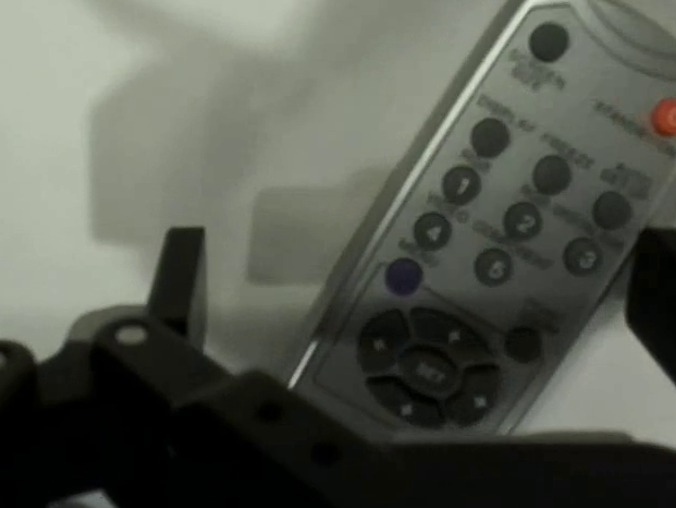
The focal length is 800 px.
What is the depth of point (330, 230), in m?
0.167
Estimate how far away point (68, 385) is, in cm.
11.2
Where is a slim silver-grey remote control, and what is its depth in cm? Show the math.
Position in the image: (558, 150)
Opposite edges: (404, 159), (606, 292)
Size in the image = √((606 - 404)² + (292 - 159)²) = 242 px
Physical size ≈ 4.7 cm
Depth = focal length · physical size / size in the image = 800 · 4.7 / 242 = 15.5 cm
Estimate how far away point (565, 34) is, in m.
0.152
